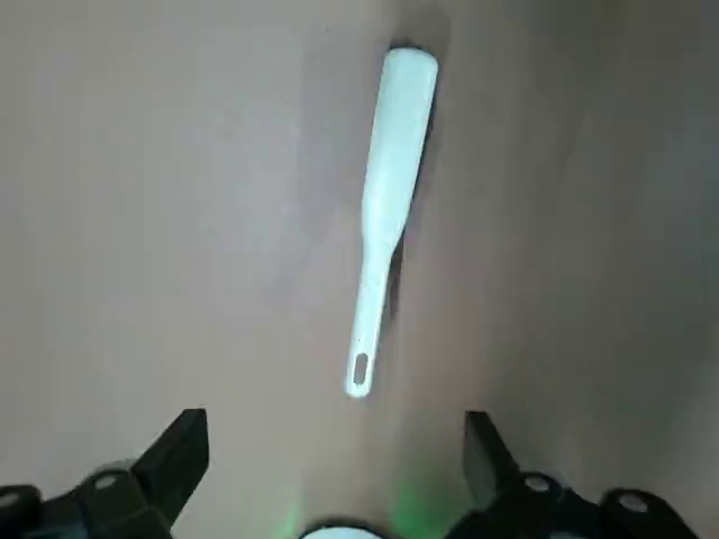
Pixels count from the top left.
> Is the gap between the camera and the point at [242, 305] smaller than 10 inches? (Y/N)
N
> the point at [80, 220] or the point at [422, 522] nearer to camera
the point at [80, 220]
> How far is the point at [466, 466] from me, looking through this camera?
~5.4 inches
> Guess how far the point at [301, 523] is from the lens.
~22.4 inches
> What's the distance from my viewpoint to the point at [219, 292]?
~17.0 inches
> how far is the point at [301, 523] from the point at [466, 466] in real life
~20.4 inches
